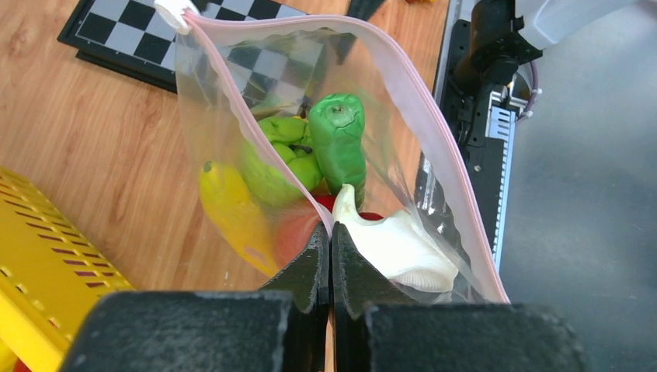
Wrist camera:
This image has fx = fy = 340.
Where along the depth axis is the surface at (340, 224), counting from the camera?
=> ~13.7 cm
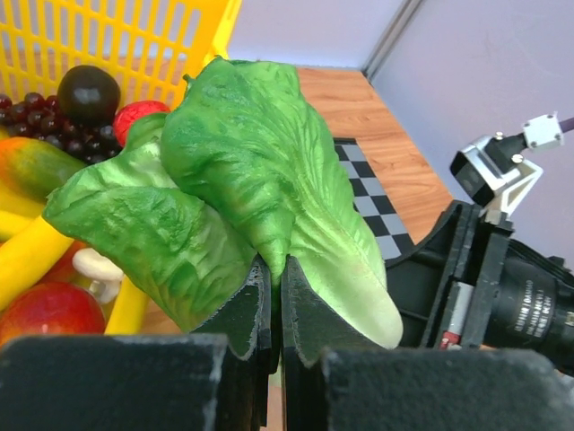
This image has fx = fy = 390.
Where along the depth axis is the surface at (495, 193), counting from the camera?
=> ~25.3 cm
